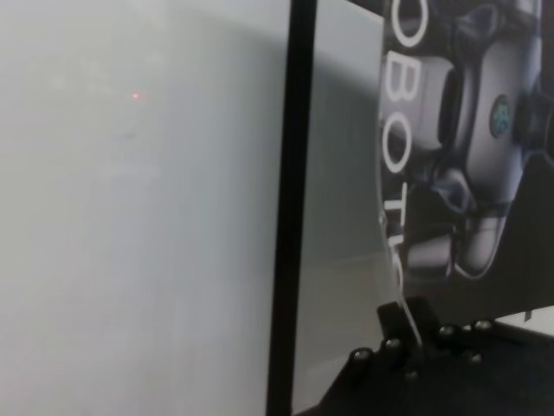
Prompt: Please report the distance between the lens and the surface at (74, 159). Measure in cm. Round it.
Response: About 17 centimeters.

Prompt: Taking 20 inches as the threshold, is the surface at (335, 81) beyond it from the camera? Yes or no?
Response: no

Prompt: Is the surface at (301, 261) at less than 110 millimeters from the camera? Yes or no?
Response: no

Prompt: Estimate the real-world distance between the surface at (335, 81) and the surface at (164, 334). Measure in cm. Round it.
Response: ~12 centimeters

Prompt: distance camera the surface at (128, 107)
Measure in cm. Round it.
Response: Estimated at 18 centimeters.

